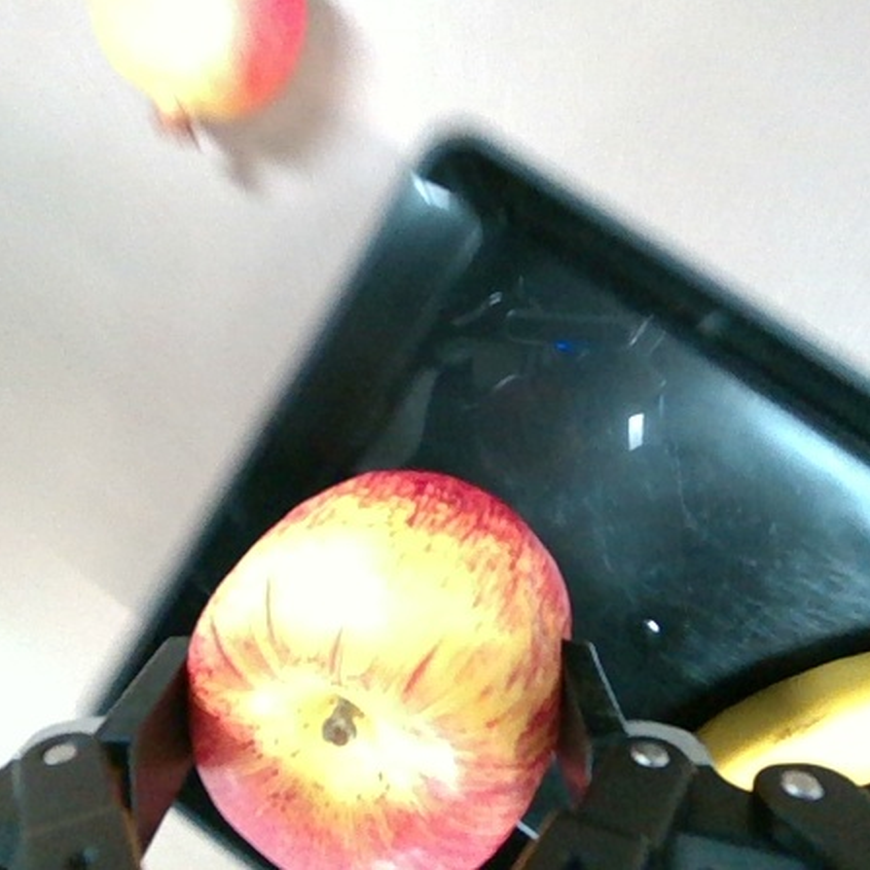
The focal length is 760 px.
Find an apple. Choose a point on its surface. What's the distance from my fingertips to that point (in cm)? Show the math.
Where the fingertips would meet: pixel (377, 696), depth ≈ 16.4 cm
Apple: pixel (376, 647), depth ≈ 11.5 cm
Ahead = object depth - fingertip depth = 11.5 - 16.4 = -4.9 cm
Right of the fingertips ≈ 0.3 cm
Down from the fingertips ≈ -2.6 cm
Total distance = √(ahead² + right² + down²) = √((-4.9)² + 0.3² + (-2.6)²) = 5.6 cm
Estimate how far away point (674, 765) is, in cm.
10.8
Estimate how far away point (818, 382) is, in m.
0.267
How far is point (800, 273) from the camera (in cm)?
28.3
